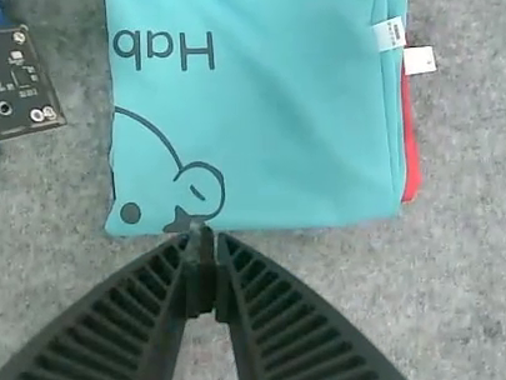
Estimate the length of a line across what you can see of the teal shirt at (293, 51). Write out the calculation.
Actual size ≈ 17.6 cm
Edge pixels: (109, 54), (433, 50)
Size in the image = √((433 − 109)² + (54 − 50)²) = 324 px
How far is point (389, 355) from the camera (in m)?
0.325
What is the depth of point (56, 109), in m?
0.200
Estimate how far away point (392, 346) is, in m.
0.324
